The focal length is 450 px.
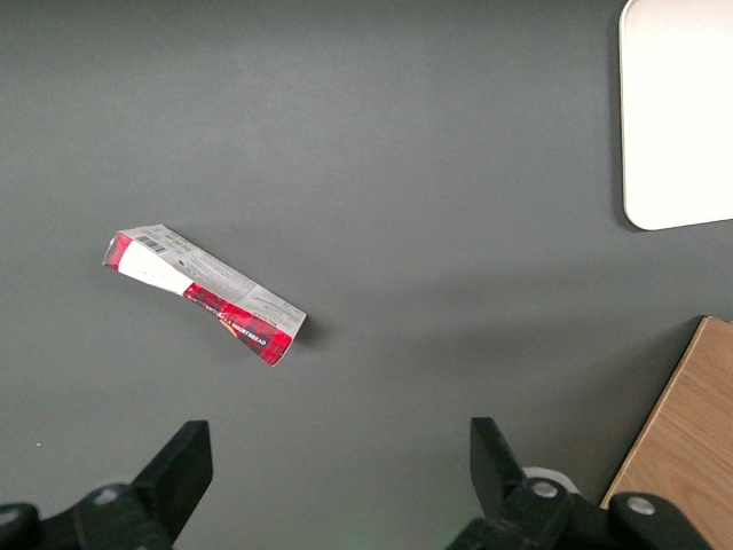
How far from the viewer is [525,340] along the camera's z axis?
577mm

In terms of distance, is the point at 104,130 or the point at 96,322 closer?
the point at 104,130

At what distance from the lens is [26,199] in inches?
21.65

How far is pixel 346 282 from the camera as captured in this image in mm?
565

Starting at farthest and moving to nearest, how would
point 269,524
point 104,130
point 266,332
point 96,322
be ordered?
point 269,524, point 96,322, point 104,130, point 266,332

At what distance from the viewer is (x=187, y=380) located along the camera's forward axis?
1.972ft

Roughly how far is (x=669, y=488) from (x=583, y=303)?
238 mm

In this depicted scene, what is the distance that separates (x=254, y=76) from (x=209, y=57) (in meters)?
0.06

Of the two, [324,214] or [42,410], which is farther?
[42,410]

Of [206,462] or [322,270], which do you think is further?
[322,270]

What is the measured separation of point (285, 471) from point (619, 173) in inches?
23.06

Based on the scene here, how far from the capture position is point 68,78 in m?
0.52

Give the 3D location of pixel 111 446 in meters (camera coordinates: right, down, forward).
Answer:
(-0.367, 0.235, 0.626)

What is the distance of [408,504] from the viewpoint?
636 millimetres

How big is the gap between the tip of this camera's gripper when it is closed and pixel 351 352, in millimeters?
425

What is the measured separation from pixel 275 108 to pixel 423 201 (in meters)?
0.21

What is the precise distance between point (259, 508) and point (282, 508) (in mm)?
34

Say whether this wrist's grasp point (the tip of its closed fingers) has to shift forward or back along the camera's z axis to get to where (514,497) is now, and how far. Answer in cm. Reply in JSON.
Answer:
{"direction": "back", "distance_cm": 6.2}

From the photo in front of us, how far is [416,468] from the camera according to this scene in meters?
0.62

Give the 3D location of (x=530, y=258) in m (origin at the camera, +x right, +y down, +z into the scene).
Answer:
(0.200, -0.028, 0.552)

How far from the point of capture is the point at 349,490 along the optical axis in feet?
2.08

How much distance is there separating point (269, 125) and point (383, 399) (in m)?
0.38

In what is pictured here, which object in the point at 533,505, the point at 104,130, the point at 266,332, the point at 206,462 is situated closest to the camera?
the point at 533,505

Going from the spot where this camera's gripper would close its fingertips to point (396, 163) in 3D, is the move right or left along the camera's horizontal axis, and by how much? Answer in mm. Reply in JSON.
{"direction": "right", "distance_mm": 44}

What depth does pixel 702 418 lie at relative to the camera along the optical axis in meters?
0.52

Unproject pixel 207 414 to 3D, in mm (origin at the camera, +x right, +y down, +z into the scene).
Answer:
(-224, 184, 612)

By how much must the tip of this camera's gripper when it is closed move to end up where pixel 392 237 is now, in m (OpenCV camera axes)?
(0.040, -0.106, 0.387)
